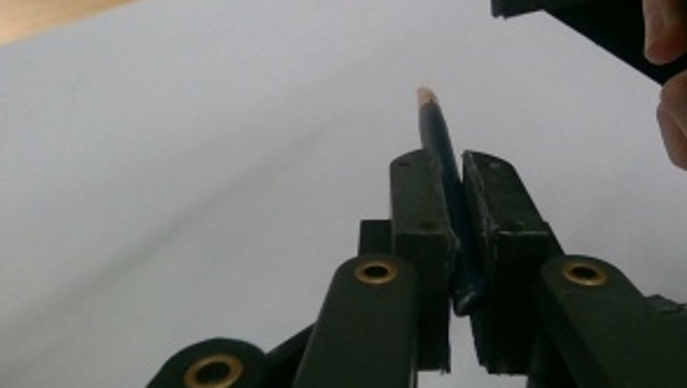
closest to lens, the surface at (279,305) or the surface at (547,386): the surface at (547,386)
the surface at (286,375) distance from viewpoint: 70 millimetres
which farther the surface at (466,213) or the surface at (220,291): the surface at (220,291)
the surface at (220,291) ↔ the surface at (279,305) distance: 28 millimetres
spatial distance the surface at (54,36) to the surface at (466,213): 322 millimetres
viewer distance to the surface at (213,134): 306 millimetres
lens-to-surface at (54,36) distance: 328 millimetres
